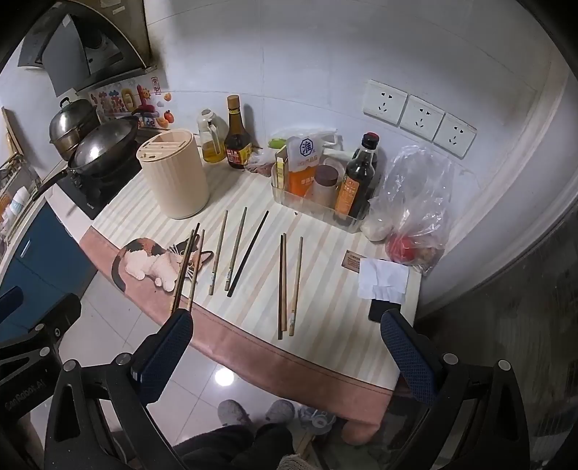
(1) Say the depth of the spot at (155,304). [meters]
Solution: 0.456 meters
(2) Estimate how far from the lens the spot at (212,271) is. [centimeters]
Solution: 51.1 centimeters
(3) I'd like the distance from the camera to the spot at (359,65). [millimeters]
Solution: 387 millimeters
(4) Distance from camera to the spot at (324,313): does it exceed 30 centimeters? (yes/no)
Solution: Yes
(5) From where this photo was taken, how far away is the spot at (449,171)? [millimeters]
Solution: 461 millimeters
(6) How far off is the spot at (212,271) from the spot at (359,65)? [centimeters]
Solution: 60.2 centimeters
